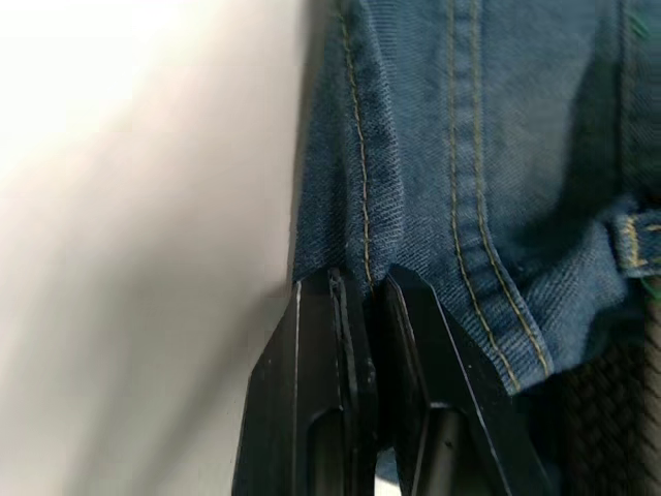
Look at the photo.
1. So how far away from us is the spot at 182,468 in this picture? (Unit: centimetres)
8.8 centimetres.
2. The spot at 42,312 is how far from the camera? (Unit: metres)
0.084 metres.
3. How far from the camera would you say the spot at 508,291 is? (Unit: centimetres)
10.0 centimetres.
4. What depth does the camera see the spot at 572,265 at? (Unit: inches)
4.1 inches.
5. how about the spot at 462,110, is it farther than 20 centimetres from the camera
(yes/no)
No.
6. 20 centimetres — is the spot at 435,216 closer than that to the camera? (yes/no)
Yes.
